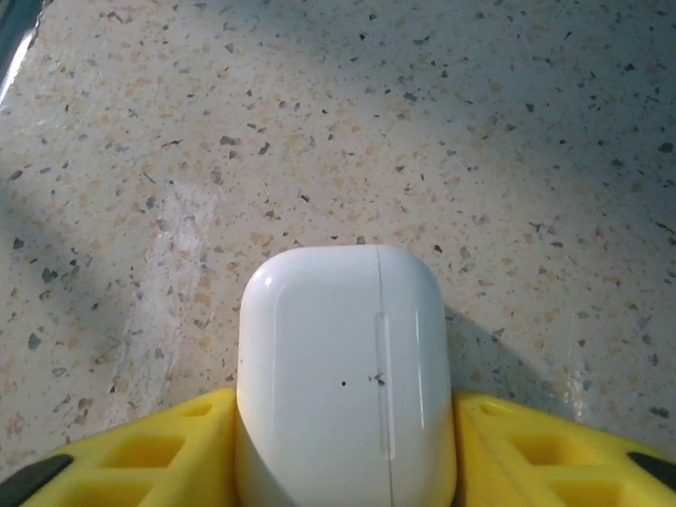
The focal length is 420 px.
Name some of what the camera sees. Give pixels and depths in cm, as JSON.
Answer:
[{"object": "white charging case", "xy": [343, 360], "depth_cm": 7.9}]

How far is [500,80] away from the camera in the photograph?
123 millimetres

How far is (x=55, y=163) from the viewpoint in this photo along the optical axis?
11.3 centimetres

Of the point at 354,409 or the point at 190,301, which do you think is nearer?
the point at 354,409

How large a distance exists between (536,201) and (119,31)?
0.13 metres

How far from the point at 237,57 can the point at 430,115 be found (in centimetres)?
6.0

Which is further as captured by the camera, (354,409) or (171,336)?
(171,336)

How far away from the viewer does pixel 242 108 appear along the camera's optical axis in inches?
4.68

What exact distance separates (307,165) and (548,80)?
0.08 meters

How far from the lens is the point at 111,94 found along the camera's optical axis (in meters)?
0.12

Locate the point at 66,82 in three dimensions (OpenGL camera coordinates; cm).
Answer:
(-8.1, 5.2, -12.1)

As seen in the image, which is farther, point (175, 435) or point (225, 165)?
point (225, 165)

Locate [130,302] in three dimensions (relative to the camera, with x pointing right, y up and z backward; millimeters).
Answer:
(-52, -11, -103)

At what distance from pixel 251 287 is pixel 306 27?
0.287 ft

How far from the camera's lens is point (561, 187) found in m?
0.11

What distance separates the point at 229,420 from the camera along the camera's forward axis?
79 mm

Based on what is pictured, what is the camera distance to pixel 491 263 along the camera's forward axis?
0.11m

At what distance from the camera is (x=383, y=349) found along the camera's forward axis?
0.08m
